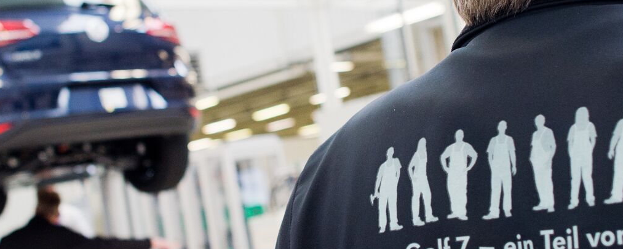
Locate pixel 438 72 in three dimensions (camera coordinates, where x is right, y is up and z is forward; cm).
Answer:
(14, 6, 112)

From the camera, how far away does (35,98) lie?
14.6 ft

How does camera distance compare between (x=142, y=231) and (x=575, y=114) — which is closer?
(x=575, y=114)

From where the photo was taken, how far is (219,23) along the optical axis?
19.9m

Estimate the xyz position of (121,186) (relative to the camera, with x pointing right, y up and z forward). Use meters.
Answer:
(-1.36, -0.45, 6.86)

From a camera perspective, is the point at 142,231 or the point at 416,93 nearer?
the point at 416,93

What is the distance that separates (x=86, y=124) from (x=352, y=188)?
11.6ft

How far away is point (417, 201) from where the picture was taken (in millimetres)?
1061

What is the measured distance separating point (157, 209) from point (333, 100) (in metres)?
2.35

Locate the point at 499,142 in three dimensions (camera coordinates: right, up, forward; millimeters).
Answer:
(186, -18, 988)

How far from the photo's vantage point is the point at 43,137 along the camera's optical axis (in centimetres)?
445

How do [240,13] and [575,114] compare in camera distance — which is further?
[240,13]

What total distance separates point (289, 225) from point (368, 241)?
0.18 m

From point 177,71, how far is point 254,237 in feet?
7.48

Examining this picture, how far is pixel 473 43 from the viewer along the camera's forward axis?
1114 millimetres

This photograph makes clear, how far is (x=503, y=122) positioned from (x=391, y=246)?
194 millimetres

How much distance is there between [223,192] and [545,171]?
6577 mm

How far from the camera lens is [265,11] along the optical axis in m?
18.6

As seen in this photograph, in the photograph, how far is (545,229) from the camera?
943 mm

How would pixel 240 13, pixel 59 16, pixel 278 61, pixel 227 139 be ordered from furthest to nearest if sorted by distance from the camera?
pixel 227 139 > pixel 240 13 > pixel 278 61 > pixel 59 16

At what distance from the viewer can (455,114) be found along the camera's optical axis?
3.41ft

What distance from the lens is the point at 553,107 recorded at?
0.95 metres

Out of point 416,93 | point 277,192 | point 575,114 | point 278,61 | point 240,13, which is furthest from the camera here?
point 240,13
